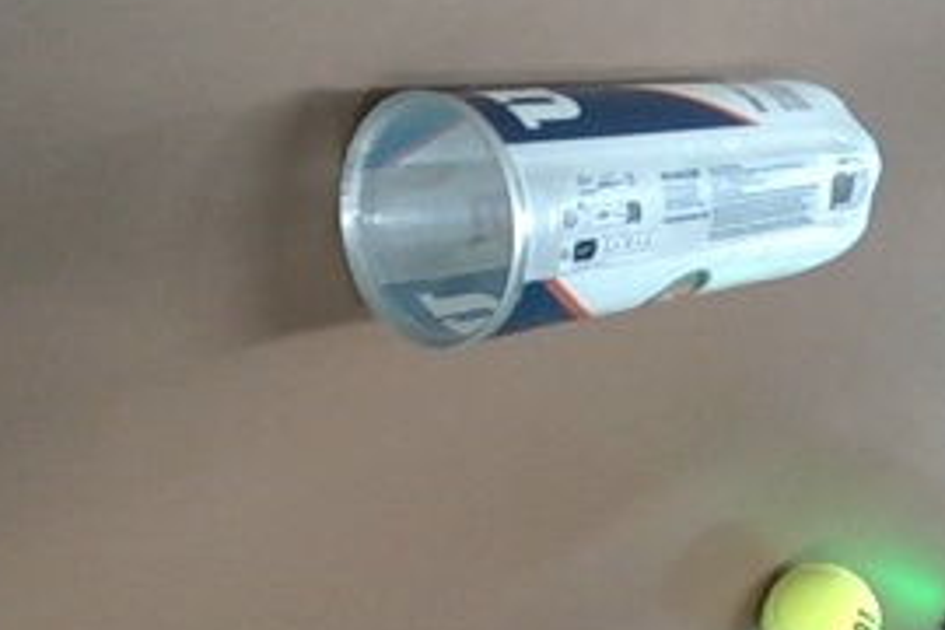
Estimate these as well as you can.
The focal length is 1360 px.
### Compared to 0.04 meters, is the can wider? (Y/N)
Y

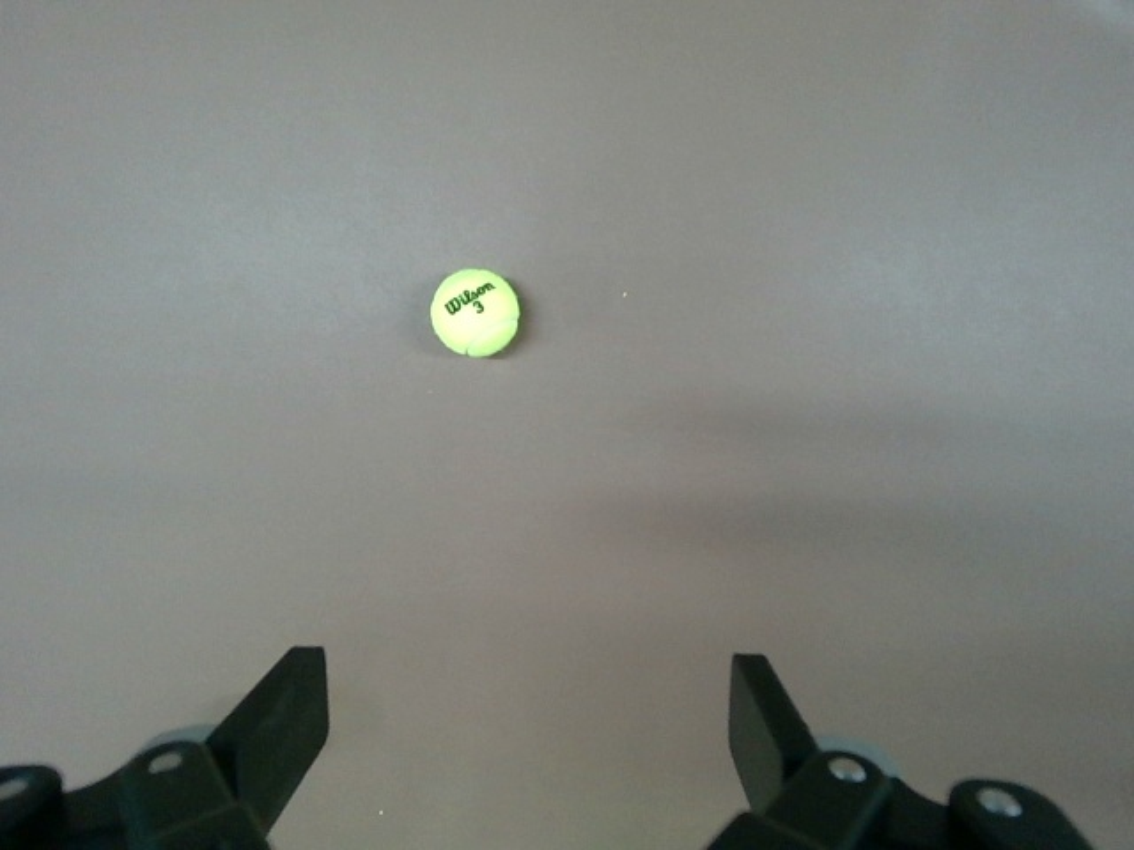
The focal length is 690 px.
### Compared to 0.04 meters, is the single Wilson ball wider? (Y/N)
Y

